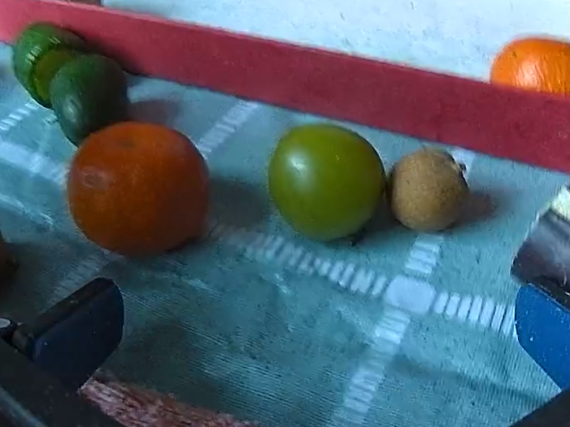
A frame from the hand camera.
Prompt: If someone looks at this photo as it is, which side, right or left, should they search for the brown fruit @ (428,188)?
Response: right

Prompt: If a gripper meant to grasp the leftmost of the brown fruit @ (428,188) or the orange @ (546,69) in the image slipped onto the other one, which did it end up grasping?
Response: the orange

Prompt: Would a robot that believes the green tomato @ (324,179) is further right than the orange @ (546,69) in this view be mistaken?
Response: yes

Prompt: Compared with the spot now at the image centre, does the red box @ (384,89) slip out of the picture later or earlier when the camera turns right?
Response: later

